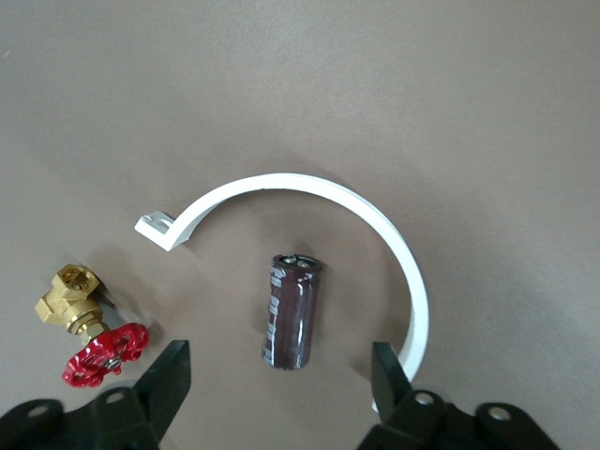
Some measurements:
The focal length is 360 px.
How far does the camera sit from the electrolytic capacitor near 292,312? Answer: 0.198 m
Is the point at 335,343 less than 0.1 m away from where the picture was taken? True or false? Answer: false
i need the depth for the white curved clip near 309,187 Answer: 0.189 m
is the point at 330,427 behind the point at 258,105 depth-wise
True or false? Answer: true
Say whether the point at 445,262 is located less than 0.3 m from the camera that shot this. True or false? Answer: true
